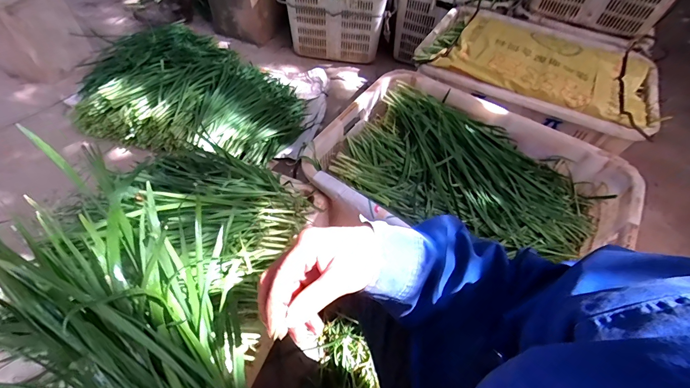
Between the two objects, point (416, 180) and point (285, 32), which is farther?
point (285, 32)

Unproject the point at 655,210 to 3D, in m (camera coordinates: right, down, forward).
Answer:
(1.071, 0.058, 1.165)

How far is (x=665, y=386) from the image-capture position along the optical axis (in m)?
0.162

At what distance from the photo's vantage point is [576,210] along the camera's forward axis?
849 mm

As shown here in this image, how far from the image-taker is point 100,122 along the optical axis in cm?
118.2

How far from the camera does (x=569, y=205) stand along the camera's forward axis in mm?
847

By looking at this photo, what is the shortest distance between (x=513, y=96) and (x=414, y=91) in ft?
0.920

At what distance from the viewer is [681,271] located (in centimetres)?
21.5

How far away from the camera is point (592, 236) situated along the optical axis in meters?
0.806

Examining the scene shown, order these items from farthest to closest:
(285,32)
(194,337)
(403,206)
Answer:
1. (285,32)
2. (403,206)
3. (194,337)

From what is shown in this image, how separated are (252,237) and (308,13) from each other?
1.197 meters

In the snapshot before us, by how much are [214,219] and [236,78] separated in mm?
846

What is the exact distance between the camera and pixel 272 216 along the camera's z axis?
1.766ft

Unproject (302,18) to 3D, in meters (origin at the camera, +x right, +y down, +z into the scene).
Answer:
(-0.181, -0.744, 1.431)

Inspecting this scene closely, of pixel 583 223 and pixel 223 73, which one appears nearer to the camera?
pixel 583 223

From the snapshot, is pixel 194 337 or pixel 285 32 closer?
pixel 194 337

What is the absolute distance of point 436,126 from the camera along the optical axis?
84.8 cm

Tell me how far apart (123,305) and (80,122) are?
1246 mm

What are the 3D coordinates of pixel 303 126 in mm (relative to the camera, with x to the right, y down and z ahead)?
(-159, -257, 1286)

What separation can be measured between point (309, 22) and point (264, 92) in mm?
410

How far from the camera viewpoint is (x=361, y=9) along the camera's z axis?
53.65 inches

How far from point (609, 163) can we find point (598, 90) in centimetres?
24.9

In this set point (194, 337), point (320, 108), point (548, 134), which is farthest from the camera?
point (320, 108)
